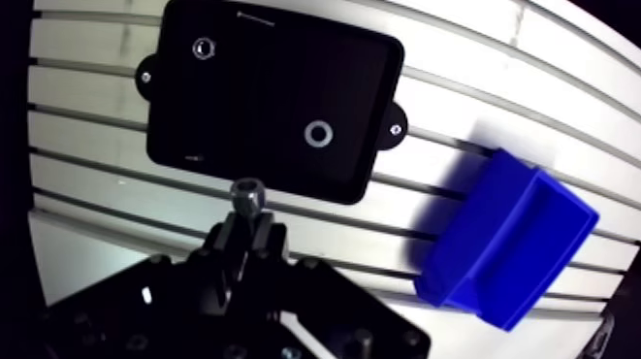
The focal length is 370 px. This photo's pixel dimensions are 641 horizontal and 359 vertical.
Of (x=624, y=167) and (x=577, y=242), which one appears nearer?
(x=577, y=242)

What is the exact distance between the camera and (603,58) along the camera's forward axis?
0.288 meters

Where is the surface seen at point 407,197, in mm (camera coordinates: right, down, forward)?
(83, 17, 347)

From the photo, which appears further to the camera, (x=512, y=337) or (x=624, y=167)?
(x=512, y=337)

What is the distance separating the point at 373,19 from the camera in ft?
0.935

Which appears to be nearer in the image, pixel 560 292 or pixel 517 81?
pixel 517 81

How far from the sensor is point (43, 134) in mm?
315

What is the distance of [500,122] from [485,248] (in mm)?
121

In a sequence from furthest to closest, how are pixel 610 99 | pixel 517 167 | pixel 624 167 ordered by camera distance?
pixel 624 167
pixel 610 99
pixel 517 167

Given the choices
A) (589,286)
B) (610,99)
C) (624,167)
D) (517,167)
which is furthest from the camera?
(589,286)

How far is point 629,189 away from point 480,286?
23.5 centimetres

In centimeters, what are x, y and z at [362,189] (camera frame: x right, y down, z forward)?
(3.6, 0.9, 32.3)

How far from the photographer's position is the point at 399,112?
308 mm

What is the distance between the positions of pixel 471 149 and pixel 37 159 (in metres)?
0.460

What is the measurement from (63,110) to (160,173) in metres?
0.131

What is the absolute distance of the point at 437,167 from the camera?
0.335 meters

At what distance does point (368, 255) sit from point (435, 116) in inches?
6.03

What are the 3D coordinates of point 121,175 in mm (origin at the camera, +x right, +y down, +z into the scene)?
(-200, -6, 336)

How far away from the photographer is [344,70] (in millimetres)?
297

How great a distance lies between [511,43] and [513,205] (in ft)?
0.481

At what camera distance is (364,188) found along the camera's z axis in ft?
1.058

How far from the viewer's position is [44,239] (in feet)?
1.147

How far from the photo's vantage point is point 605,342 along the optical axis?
1.364 ft
